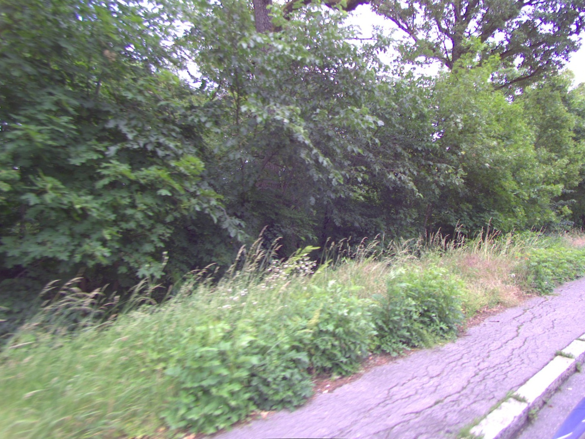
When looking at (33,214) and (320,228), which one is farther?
(320,228)

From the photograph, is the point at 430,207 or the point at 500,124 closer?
the point at 500,124

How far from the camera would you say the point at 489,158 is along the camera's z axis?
1029 centimetres

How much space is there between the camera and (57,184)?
469cm

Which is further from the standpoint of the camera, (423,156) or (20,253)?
(423,156)

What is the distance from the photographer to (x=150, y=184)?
204 inches

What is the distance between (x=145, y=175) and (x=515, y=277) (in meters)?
6.99

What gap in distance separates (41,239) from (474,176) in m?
13.7

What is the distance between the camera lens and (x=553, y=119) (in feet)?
55.4

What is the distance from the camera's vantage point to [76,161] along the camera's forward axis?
440cm

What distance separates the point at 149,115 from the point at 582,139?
933 inches

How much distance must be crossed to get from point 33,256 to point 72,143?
58.4 inches

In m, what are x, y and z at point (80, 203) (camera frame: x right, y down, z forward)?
(-2.37, -0.18, 4.16)

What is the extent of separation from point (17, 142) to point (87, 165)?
0.76 m

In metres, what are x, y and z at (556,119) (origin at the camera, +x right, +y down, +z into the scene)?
(12.62, -4.61, 16.82)

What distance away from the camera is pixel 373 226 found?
10.1 m

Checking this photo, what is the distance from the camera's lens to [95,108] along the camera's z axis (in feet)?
16.6

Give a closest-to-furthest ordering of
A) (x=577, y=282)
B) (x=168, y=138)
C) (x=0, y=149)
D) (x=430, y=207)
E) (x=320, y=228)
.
1. (x=0, y=149)
2. (x=168, y=138)
3. (x=577, y=282)
4. (x=320, y=228)
5. (x=430, y=207)

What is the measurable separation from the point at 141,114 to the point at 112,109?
37 centimetres

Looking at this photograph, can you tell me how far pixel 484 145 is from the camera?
9.49 meters

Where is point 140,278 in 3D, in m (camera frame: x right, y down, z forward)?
(-3.09, 1.17, 7.55)

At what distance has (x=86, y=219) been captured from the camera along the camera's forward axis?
4.41m

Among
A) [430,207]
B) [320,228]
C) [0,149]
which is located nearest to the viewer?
[0,149]
